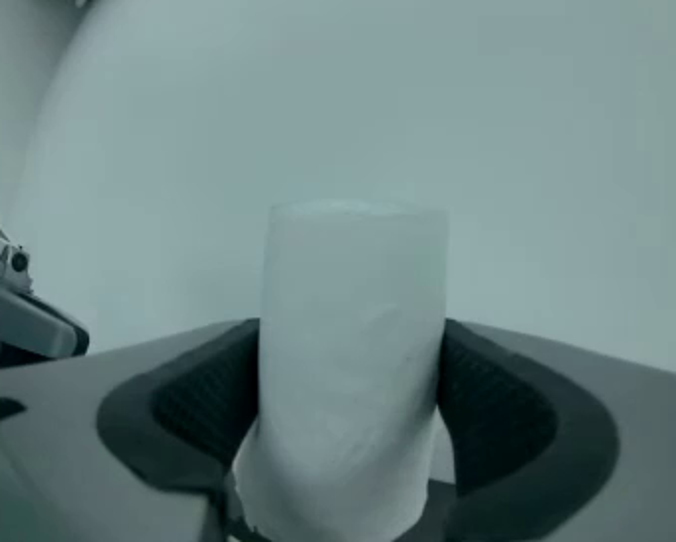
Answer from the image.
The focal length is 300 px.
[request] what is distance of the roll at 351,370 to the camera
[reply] about 8 cm
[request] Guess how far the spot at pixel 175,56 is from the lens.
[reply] about 37 cm
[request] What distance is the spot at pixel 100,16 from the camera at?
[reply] about 83 cm
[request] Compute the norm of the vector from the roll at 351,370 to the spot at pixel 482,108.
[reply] about 19 cm
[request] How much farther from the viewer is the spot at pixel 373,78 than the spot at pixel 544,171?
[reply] about 5 cm
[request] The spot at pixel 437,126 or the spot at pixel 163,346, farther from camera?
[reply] the spot at pixel 437,126
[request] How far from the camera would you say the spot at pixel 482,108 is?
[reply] about 17 cm
